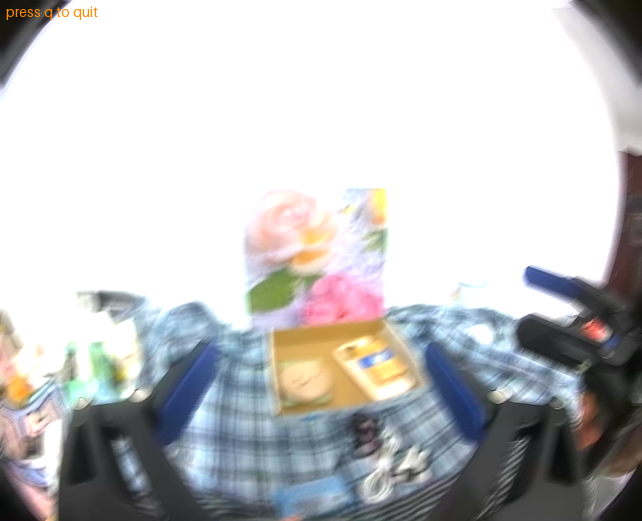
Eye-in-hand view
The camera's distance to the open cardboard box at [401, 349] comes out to 42.7 cm.
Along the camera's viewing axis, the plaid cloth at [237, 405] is 32.3 cm out.
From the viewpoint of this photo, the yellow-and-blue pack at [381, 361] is 38.8 cm away.
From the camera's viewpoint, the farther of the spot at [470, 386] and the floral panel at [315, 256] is the floral panel at [315, 256].
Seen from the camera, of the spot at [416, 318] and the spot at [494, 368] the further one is the spot at [416, 318].
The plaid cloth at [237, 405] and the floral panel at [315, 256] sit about 31.2 cm from each other.
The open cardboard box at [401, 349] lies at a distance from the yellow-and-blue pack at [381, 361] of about 6.3 cm.
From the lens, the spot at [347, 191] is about 48.0 cm away.
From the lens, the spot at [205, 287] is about 51.1 cm away.
